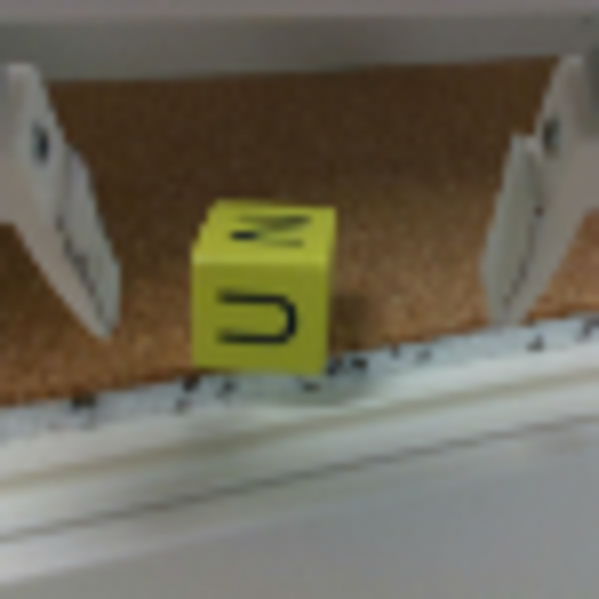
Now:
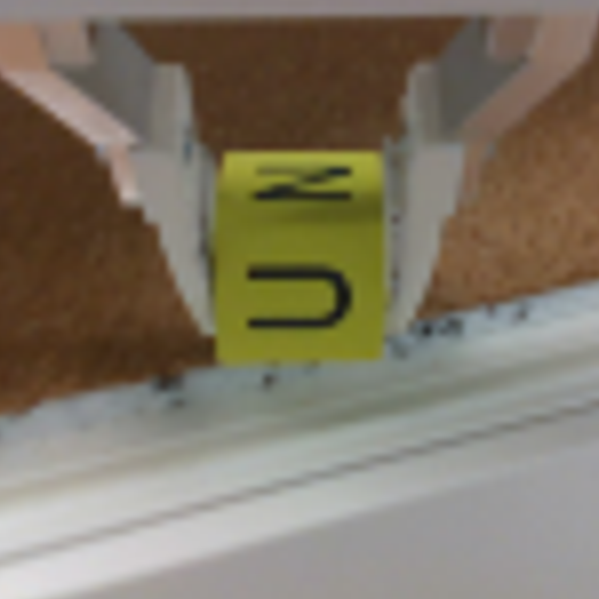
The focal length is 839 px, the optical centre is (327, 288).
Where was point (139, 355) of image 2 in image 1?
[57, 374]
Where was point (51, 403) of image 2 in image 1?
out of view
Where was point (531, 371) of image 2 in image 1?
[426, 407]
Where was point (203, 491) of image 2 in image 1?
[102, 500]
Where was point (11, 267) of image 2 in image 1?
out of view
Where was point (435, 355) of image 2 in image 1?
[340, 390]
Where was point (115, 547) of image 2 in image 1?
[11, 545]
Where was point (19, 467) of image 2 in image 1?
out of view
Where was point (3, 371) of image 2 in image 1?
out of view
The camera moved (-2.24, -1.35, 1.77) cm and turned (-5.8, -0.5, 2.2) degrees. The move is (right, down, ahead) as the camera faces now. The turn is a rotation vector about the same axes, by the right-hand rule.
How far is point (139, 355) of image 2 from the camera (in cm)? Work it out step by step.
In image 1: (57, 374)
Lens distortion: small
Without the rotation = (57, 374) rotated by (5.8, 0.5, -2.2) degrees = (68, 299)
Disparity in x = 68 - 139 = -71 px
Pixels from centre = 68 - 327 = -259 px
Depth = (focal length * move right - pixels from centre * move ahead) / disparity = (839 * (-2.24) - (-259) * 1.77) / (-71) = (-1879.36 - (-458.43)) / (-71) = -1420.93 / (-71) = 20.0 cm
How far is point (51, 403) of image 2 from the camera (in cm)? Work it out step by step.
In image 1: out of view, so can't triangulate
Estimated depth: about 19.4 cm
